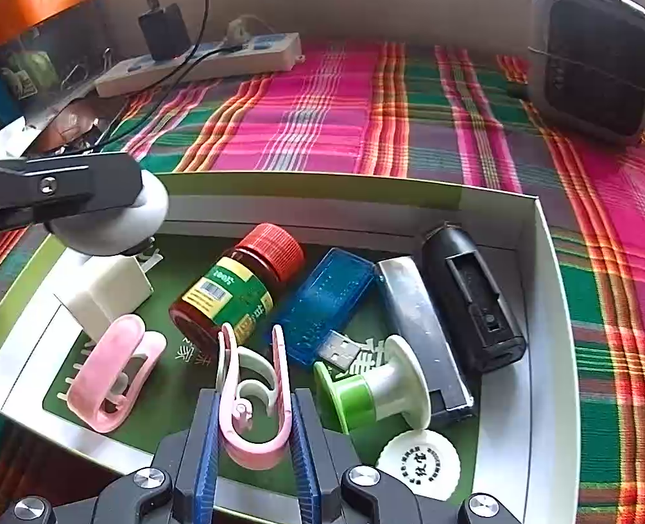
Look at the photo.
What's the camera depth reading for point [325, 23]?
0.46 metres

What's the camera depth reading for point [499, 58]?
0.40 metres

What's the camera depth reading for point [521, 249]?
0.18 metres

What's the camera depth reading for point [156, 344]?
0.15 metres

What's the camera depth reading for point [294, 332]?
0.15 metres

What's the camera depth reading for point [231, 118]?
0.30 metres

Work out how far point [331, 43] is from the camera's viewpoint.
0.44 metres

